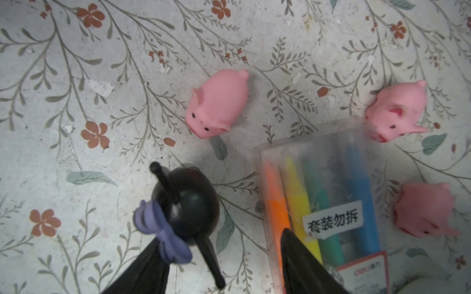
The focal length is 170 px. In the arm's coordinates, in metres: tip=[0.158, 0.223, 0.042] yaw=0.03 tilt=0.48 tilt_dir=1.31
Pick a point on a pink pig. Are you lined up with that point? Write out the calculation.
Pink pig: pixel (218, 101)
Where the gripper would land: (218, 212)
Error right in the image ≈ -0.003 m
Error up in the image ≈ 0.074 m
Image right, in the arm's axes = (cos(yaw), sin(yaw)) = (cos(0.03), sin(0.03)) = (1.000, 0.030)
Image up, in the arm's axes = (-sin(yaw), cos(yaw)) = (-0.030, 1.000)
Move = error right × image right + error up × image up = -0.003 × (1.000, 0.030) + 0.074 × (-0.030, 1.000) = (-0.005, 0.074) m
Goal = tip + move = (0.158, 0.223) + (-0.005, 0.074) = (0.153, 0.297) m
Length of the move = √((-0.005)² + 0.074²) = 0.074 m
Lined up (within 0.02 m)? 0.074 ≥ 0.02, so no
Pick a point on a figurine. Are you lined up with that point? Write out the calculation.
Figurine: pixel (414, 214)
Where the gripper would land: (218, 212)
Error right in the image ≈ 0.165 m
Error up in the image ≈ -0.008 m
Image right, in the arm's axes = (cos(yaw), sin(yaw)) = (cos(0.03), sin(0.03)) = (1.000, 0.030)
Image up, in the arm's axes = (-sin(yaw), cos(yaw)) = (-0.030, 1.000)
Move = error right × image right + error up × image up = 0.165 × (1.000, 0.030) + (-0.008) × (-0.030, 1.000) = (0.165, -0.003) m
Goal = tip + move = (0.158, 0.223) + (0.165, -0.003) = (0.323, 0.220) m
Length of the move = √(0.165² + (-0.003)²) = 0.165 m
Lined up (within 0.02 m)? 0.165 ≥ 0.02, so no
